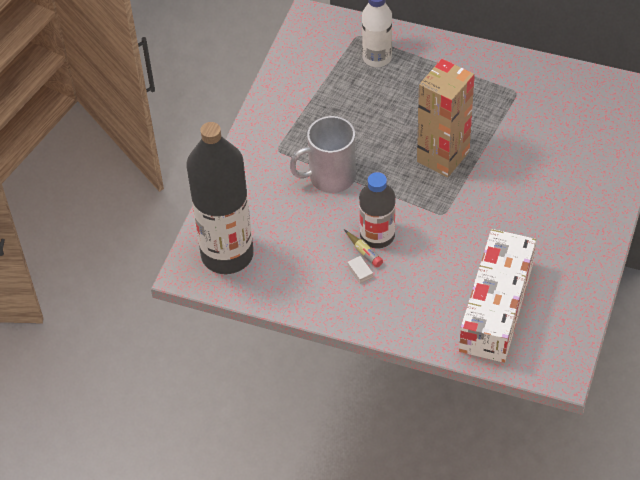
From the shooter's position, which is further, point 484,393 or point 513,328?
point 484,393

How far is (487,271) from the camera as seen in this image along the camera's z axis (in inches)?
97.21

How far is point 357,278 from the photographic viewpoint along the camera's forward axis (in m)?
2.547

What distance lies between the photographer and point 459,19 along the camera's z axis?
315.5 cm

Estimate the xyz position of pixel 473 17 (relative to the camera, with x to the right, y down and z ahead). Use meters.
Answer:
(0.307, -0.445, 3.137)

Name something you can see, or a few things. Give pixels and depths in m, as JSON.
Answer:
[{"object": "mug", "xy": [329, 155], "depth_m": 2.582}]

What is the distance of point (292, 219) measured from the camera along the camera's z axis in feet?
8.635

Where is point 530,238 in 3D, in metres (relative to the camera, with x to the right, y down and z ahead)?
(0.336, -0.002, 2.505)

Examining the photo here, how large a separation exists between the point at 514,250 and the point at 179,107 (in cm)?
162.7

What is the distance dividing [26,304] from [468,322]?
1397mm

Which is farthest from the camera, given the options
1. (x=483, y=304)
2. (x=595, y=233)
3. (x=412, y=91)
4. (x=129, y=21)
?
(x=129, y=21)

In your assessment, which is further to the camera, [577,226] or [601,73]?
[601,73]

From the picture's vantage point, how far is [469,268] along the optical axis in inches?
100.76

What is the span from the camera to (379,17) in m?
2.740

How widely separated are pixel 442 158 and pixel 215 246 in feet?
1.388

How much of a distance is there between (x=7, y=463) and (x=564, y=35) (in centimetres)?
146.8

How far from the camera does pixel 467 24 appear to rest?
3158 millimetres

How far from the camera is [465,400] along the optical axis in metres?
3.400
